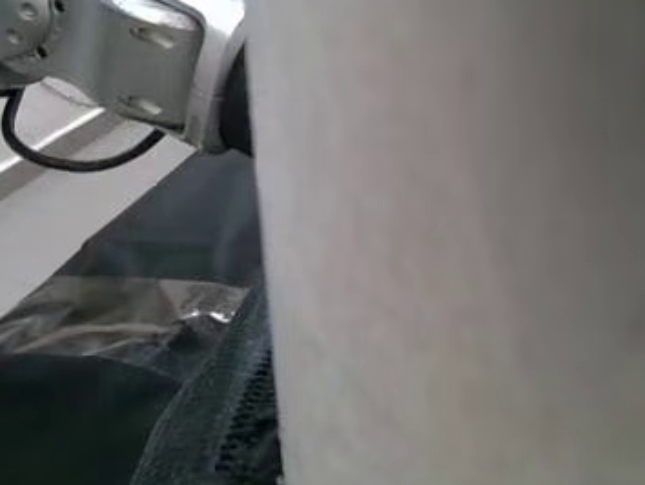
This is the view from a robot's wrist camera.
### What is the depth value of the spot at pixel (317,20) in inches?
2.0 in

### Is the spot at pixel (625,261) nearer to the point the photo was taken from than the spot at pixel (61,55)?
yes

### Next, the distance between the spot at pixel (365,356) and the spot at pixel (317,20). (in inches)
1.0 in

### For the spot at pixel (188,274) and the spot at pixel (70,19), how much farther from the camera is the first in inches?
2.4 in

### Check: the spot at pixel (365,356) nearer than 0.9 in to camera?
no

